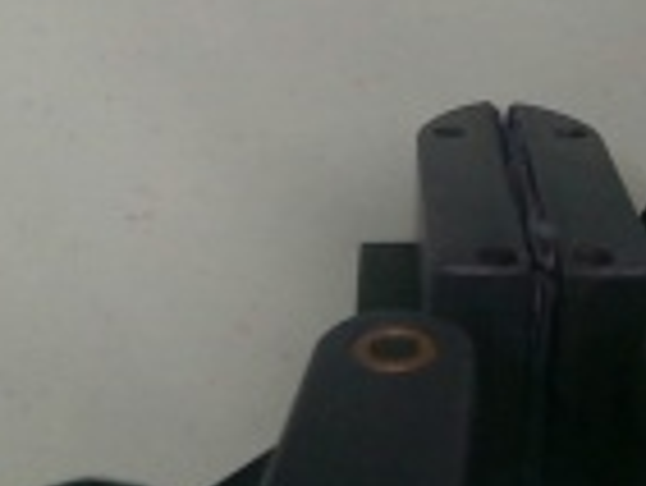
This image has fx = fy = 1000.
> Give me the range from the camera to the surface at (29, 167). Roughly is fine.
roughly 13 centimeters
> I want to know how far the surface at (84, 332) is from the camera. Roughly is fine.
roughly 12 centimeters
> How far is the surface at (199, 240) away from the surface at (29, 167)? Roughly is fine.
roughly 2 centimeters
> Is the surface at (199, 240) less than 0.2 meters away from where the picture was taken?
yes
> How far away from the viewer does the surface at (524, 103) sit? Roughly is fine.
roughly 12 centimeters
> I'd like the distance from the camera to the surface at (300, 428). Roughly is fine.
roughly 6 centimeters
